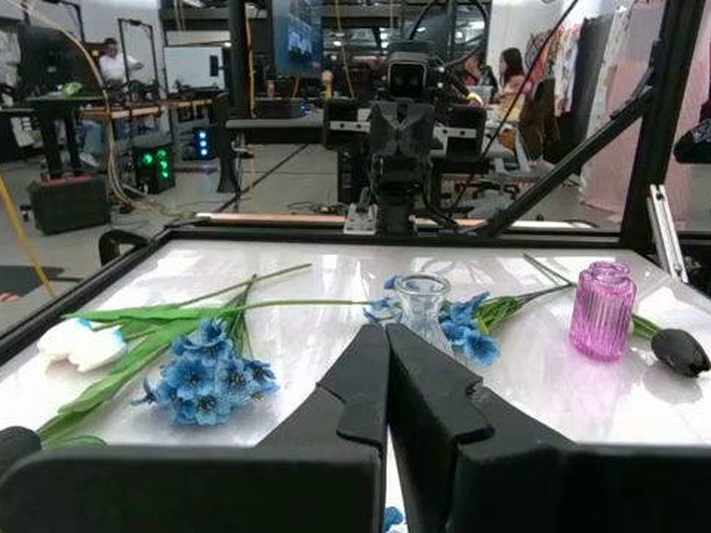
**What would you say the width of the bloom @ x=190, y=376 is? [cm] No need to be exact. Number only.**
3

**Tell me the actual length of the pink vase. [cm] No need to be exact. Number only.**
9

